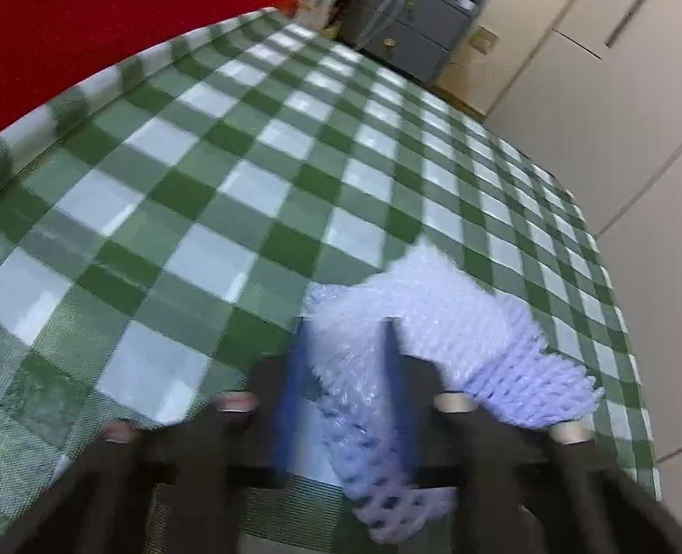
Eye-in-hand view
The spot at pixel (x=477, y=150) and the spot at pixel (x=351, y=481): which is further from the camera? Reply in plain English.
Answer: Depth comparison of the spot at pixel (x=477, y=150) and the spot at pixel (x=351, y=481): the farther is the spot at pixel (x=477, y=150).
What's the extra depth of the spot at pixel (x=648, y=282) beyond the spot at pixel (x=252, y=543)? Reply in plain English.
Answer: The distance from the camera to the spot at pixel (x=648, y=282) minus the distance to the spot at pixel (x=252, y=543) comes out to 373 mm.
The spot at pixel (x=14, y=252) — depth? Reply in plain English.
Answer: The camera sees the spot at pixel (x=14, y=252) at a depth of 112 mm.
